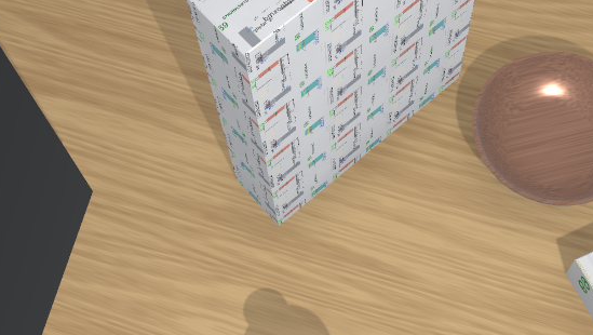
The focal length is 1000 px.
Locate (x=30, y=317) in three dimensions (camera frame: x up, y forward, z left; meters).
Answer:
(-0.100, 0.667, 0.178)

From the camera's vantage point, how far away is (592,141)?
0.830 meters

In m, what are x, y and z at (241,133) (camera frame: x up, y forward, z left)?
(0.024, 0.700, 0.038)

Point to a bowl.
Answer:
[558,128]

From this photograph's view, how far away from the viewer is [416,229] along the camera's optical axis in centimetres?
81.2

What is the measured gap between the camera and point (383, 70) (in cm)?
72.7

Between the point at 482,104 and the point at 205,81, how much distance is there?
23.7 centimetres

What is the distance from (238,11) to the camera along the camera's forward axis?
57.1 cm

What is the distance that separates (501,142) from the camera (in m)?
0.831

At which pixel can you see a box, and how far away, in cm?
(337, 34), 62.5 cm

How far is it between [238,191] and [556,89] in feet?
0.912

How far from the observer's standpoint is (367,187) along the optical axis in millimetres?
828

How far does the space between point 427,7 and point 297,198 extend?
0.633ft

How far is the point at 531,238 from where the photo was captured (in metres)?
0.804

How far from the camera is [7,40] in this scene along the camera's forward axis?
902 millimetres
